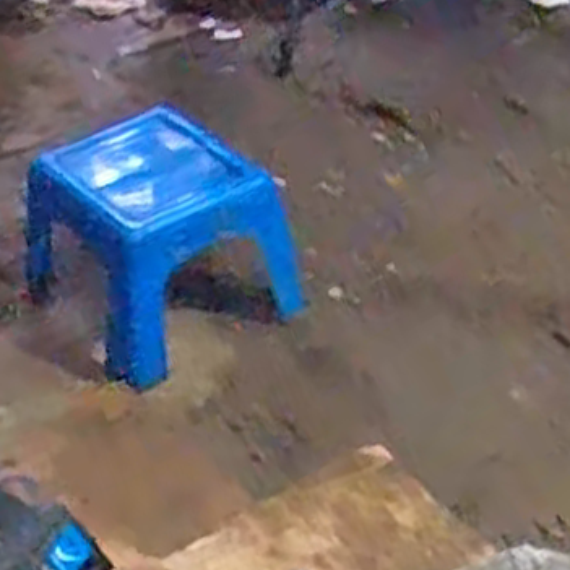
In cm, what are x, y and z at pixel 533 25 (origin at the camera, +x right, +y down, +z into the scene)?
(46.3, -48.8, 223.0)

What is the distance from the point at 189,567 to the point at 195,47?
1.281 metres

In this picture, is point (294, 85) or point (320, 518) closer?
point (320, 518)

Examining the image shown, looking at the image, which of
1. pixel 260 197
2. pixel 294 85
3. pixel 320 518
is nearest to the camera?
pixel 320 518

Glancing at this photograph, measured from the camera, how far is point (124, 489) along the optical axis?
1311 mm

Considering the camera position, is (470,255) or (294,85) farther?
(294,85)

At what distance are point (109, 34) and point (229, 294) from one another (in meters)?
0.927

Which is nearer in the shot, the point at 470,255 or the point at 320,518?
the point at 320,518

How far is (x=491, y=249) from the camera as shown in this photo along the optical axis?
151.2 centimetres

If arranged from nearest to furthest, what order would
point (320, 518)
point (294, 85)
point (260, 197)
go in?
point (320, 518), point (260, 197), point (294, 85)

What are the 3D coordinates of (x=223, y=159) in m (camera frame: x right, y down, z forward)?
(-0.079, -0.160, 1.479)

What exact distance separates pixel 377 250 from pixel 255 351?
0.675ft

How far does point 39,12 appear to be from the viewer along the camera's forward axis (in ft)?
7.211

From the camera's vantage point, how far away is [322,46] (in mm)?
2170

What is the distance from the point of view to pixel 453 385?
1.448m

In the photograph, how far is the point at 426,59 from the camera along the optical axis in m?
2.222

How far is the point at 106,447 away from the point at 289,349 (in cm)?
29.2

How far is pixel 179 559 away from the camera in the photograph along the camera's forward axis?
46.80 inches

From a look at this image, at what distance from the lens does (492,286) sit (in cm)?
149.0

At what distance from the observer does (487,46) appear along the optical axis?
2215mm

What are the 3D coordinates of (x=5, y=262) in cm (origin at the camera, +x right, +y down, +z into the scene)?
(-38.5, -3.1, 157.3)

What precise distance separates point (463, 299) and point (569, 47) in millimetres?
858

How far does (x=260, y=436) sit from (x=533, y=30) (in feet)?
3.903
